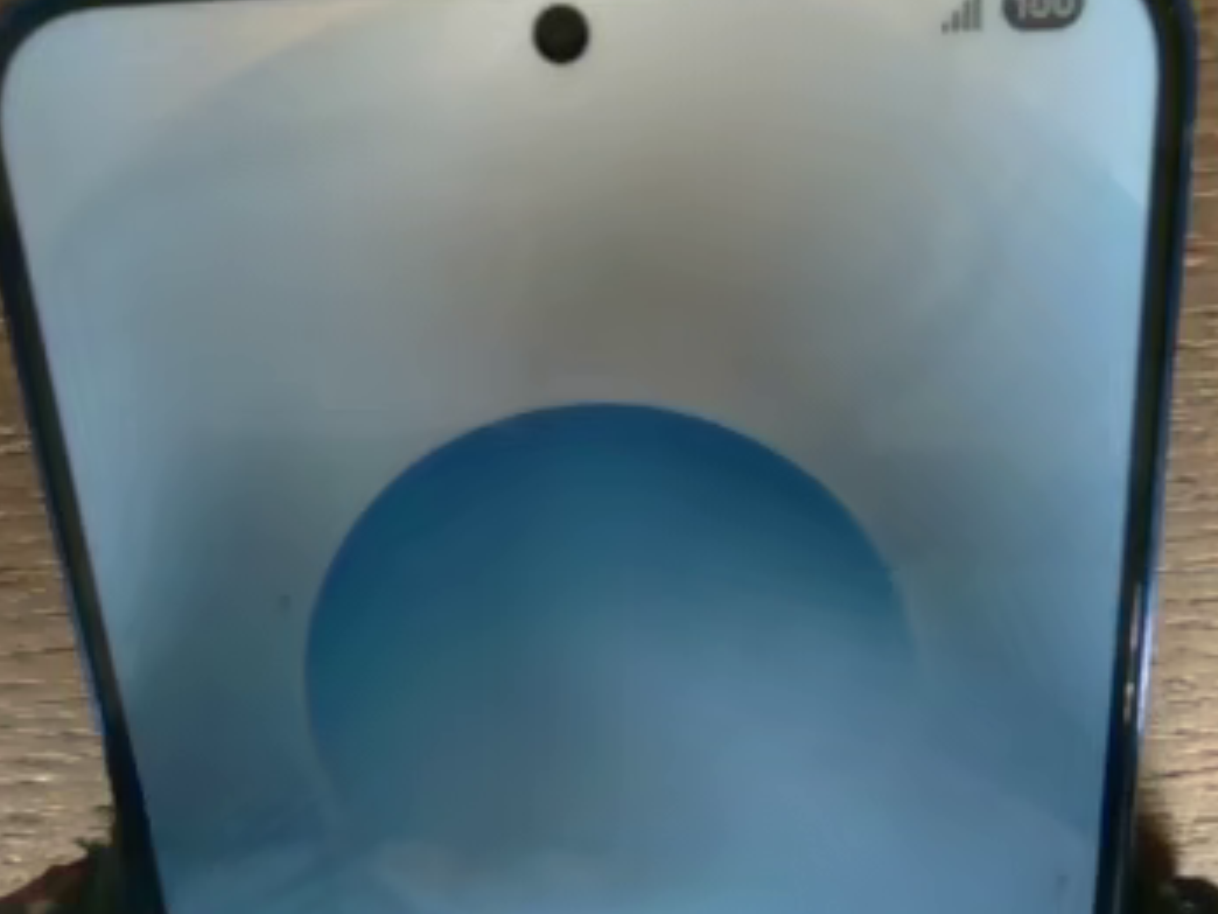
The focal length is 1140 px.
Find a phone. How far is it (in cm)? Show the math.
Location: (586, 274)
Edge pixels: (57, 534), (1153, 534)
Size in the image = 1153 - 57 = 1096 px
True size ≈ 7.6 cm
Distance from the camera = focal length * true size / size in the image = 1140 * 7.6 / 1096 = 7.9 cm
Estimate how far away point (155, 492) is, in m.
0.077
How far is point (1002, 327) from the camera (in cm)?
7.4
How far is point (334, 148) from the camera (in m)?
0.071
